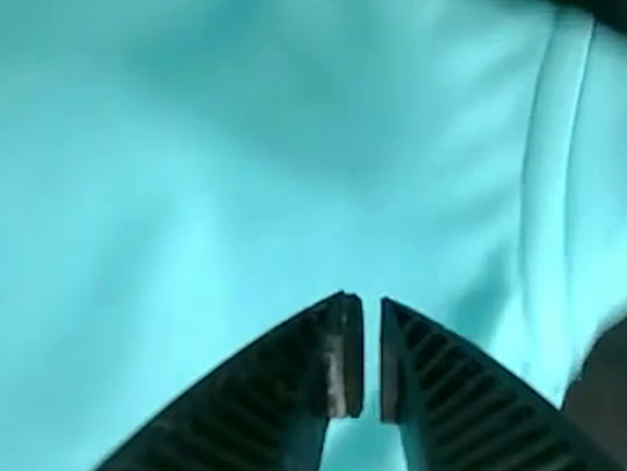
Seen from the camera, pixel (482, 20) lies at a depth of 16.5 centimetres.
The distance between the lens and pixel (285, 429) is 10.1 centimetres.
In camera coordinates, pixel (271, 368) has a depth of 11.3 centimetres.
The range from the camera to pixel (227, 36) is 16.6 centimetres.
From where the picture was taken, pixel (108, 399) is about 18.1 centimetres away.
